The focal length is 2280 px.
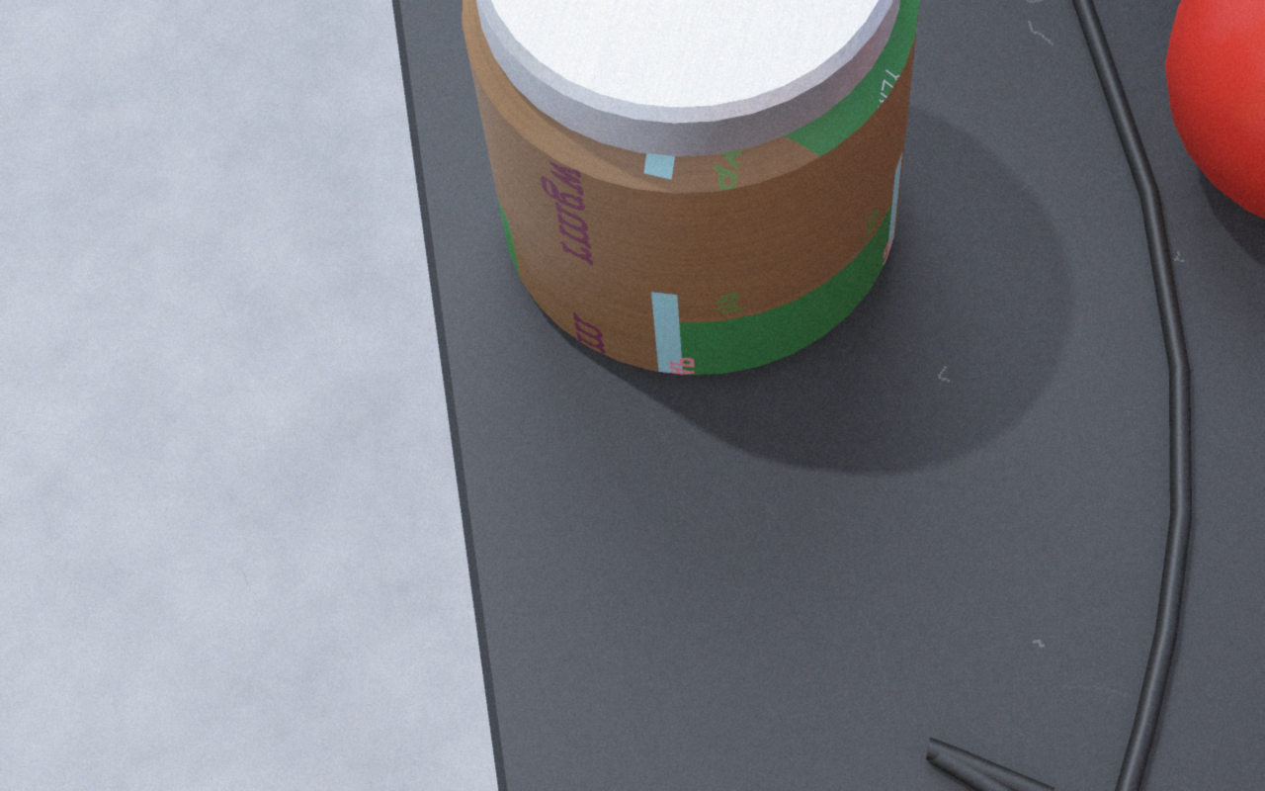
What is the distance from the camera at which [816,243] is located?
44.4 centimetres

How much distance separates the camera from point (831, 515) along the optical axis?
47.1 cm

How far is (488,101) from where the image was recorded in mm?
427

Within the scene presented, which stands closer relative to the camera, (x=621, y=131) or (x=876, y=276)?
(x=621, y=131)

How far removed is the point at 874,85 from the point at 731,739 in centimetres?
13.1

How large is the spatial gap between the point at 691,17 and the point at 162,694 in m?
0.966

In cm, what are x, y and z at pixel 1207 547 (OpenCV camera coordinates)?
(11.7, 3.1, 46.3)

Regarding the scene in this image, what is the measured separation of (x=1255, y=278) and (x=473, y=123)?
176mm

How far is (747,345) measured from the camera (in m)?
0.470

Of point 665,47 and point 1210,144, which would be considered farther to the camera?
point 1210,144

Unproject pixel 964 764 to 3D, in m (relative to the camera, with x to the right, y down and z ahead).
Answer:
(0.064, 0.072, 0.442)

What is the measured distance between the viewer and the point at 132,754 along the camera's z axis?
1.285 metres

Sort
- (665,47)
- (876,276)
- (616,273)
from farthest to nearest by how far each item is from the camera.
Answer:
(876,276) → (616,273) → (665,47)

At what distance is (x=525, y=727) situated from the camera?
45.4cm

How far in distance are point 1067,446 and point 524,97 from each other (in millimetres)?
140

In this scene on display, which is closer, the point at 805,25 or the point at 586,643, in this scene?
the point at 805,25

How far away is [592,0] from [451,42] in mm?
124

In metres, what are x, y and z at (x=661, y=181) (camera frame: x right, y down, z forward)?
(0.005, -0.039, 0.413)

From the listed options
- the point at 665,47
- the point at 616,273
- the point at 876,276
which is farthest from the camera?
the point at 876,276

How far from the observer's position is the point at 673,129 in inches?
15.76

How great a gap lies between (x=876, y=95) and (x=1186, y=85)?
0.084 meters

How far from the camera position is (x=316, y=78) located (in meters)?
1.479

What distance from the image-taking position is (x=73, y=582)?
4.374 ft
